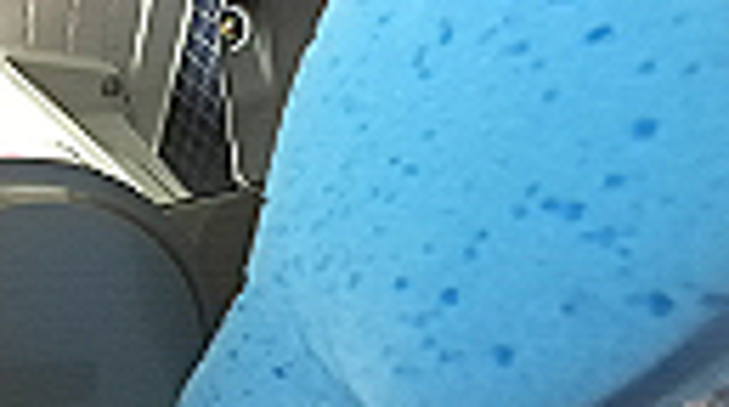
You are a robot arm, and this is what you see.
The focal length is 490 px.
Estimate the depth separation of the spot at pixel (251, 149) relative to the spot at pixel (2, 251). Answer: 54.7 cm
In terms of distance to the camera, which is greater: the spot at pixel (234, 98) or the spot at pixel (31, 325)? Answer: the spot at pixel (234, 98)
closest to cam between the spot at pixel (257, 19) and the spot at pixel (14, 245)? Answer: the spot at pixel (14, 245)
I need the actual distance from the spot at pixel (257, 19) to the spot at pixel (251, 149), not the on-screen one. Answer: 16.7 cm
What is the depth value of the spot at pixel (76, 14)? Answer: 92.1 cm
